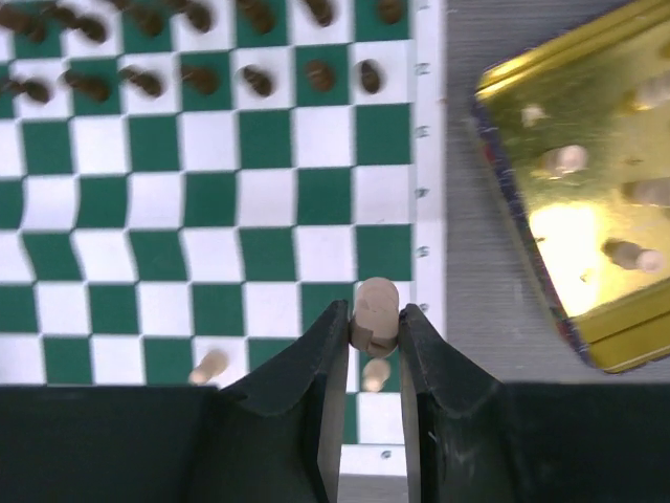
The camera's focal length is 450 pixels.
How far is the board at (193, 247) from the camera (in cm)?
28.9
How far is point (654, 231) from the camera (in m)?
0.272
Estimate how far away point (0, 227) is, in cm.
29.9
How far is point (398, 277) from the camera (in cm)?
28.8
